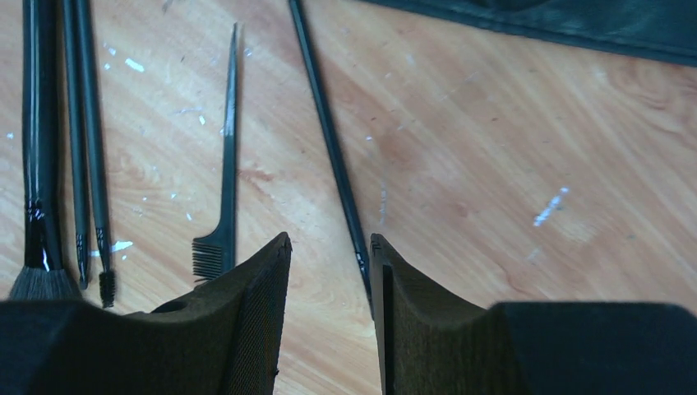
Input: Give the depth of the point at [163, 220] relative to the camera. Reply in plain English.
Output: The depth is 19.4 cm.
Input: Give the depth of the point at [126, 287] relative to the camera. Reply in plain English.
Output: The depth is 21.1 cm.
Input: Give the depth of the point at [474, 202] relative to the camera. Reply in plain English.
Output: The depth is 18.7 cm.
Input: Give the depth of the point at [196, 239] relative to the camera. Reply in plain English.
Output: The depth is 19.8 cm.
